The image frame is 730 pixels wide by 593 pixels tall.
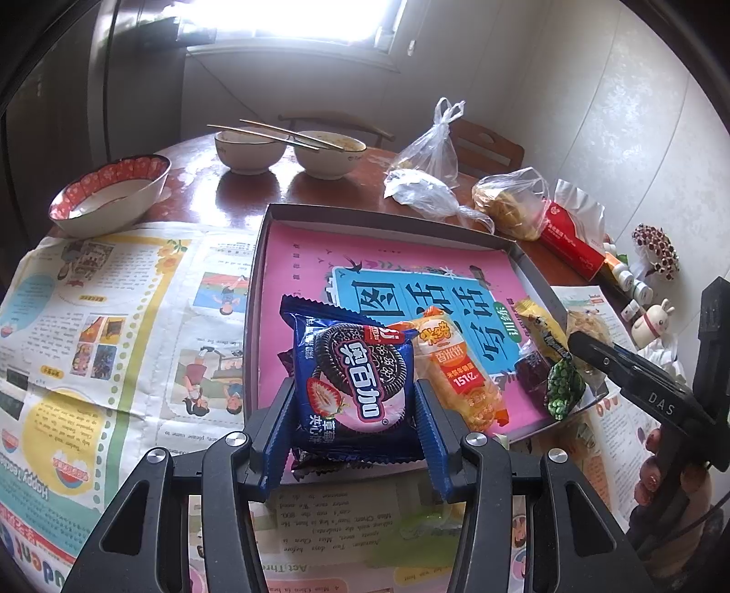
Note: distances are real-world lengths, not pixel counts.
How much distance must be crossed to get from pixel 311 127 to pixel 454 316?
45.28 inches

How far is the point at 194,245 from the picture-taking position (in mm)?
233

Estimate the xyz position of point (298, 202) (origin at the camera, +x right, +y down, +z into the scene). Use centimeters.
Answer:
(-7.7, -13.9, 33.2)

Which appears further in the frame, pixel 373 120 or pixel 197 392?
pixel 373 120

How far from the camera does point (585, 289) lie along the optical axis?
0.38 m

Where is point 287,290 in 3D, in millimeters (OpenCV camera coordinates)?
(-55, -16, 208)

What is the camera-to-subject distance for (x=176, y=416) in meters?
0.14

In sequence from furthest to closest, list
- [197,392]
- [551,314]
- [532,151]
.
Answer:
[532,151] > [551,314] > [197,392]

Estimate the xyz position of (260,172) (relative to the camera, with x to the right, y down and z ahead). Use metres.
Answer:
(-0.147, -0.208, 0.362)

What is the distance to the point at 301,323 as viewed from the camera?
119 mm

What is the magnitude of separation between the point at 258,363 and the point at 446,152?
0.46 m

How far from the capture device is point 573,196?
41.0 centimetres

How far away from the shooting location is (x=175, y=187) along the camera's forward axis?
0.30 meters

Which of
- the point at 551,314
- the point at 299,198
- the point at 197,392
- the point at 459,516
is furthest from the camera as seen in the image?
the point at 299,198

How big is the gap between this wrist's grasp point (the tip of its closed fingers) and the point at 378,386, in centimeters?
2.3

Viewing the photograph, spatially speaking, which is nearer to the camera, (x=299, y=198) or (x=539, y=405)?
(x=539, y=405)

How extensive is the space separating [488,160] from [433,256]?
108.0 centimetres

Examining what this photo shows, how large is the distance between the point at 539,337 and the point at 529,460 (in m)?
0.18

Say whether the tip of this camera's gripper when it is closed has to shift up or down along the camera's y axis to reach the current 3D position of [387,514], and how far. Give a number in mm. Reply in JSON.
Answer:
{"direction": "down", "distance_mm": 81}

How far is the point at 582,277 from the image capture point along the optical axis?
44.0 cm

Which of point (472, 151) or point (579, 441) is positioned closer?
point (579, 441)

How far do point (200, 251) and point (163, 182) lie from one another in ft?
0.37

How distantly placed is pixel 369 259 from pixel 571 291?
35.6cm

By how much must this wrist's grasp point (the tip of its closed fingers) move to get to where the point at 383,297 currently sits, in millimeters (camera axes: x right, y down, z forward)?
(20, -47, 102)

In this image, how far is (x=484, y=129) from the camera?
3.147 feet

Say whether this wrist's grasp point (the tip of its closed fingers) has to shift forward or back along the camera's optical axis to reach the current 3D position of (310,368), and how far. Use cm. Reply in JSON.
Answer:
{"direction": "back", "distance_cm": 2.4}

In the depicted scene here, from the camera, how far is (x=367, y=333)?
123 mm
